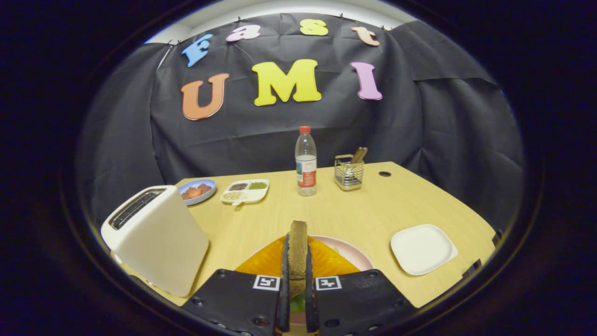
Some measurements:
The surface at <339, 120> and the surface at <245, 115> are 49.7 cm apart.
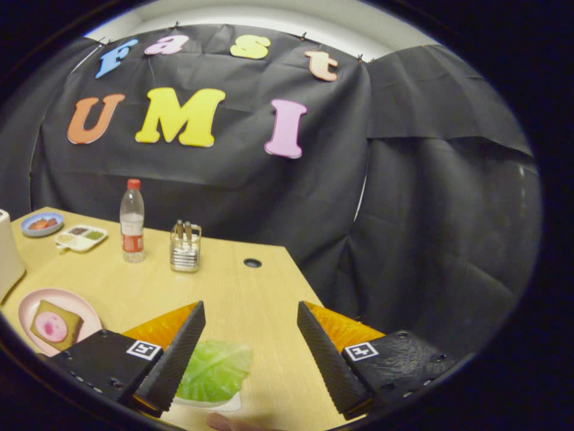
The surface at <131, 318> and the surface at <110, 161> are 74.7 cm apart.
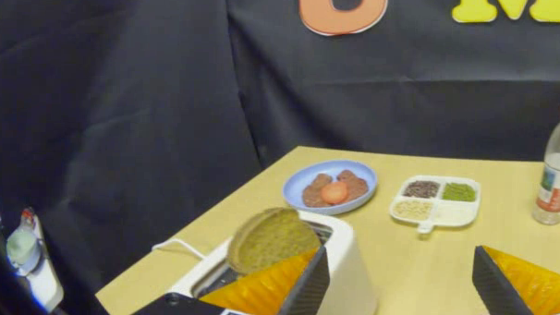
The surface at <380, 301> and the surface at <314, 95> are 68.3 cm apart.
